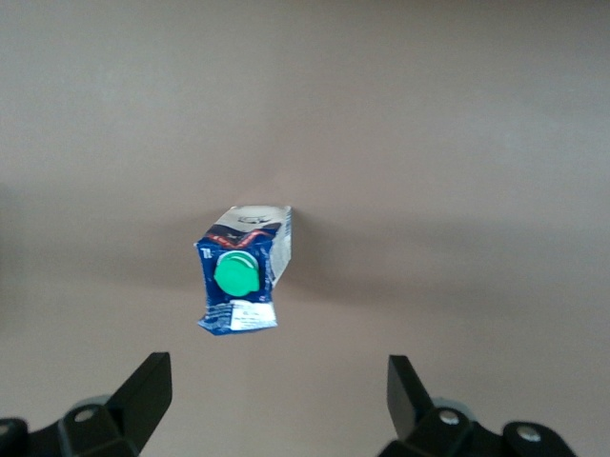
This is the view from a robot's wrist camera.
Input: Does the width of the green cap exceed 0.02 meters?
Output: Yes.
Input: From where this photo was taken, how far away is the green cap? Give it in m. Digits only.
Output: 0.281
